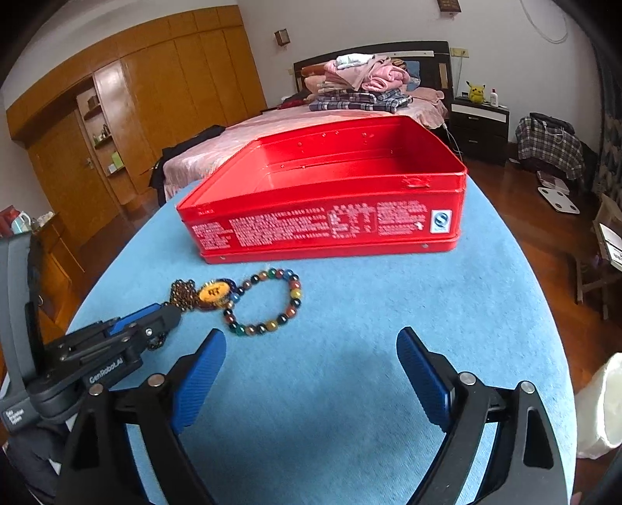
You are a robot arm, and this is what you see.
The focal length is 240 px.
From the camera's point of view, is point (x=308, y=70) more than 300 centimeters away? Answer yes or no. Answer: No
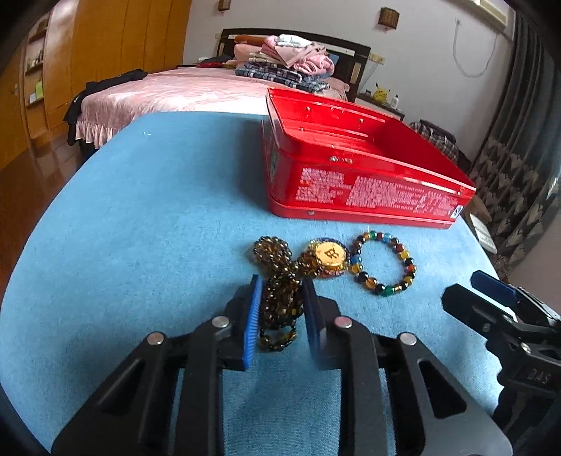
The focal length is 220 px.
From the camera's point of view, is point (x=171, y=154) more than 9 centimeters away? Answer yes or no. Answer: Yes
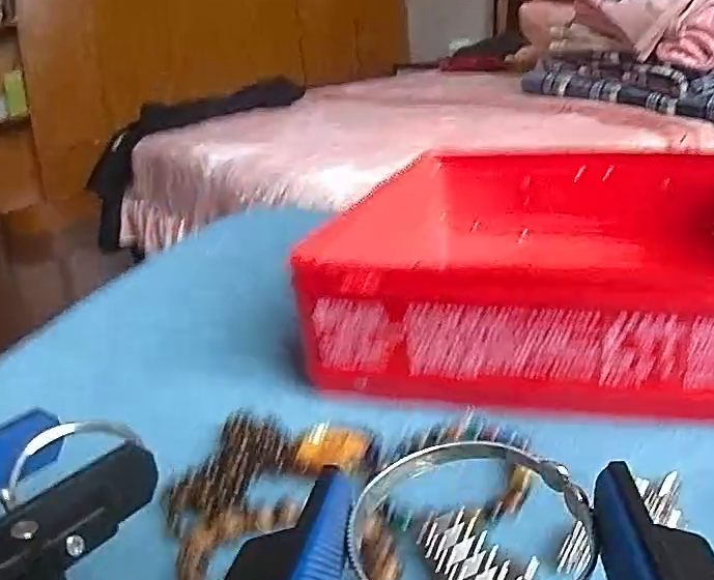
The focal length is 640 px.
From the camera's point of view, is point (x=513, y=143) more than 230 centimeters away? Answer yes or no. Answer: No
